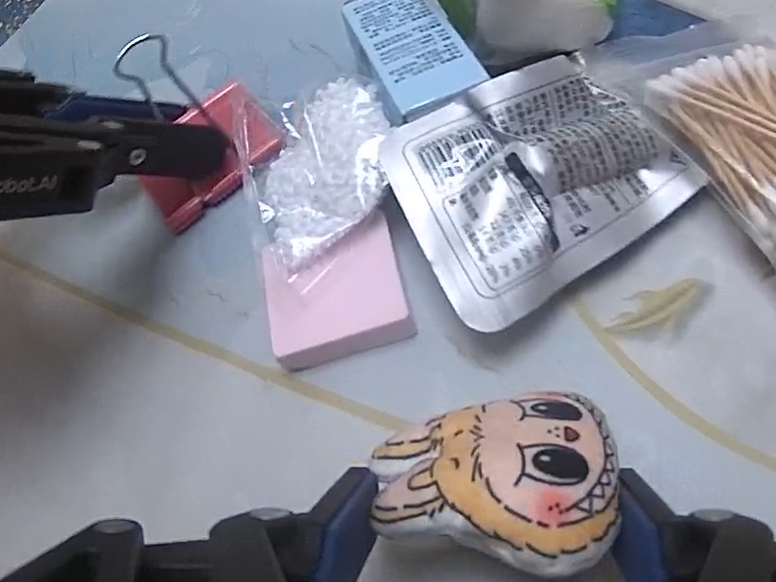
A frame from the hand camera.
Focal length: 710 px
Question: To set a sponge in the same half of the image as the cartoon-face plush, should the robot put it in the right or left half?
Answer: right

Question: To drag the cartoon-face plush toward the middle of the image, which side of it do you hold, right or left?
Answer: left

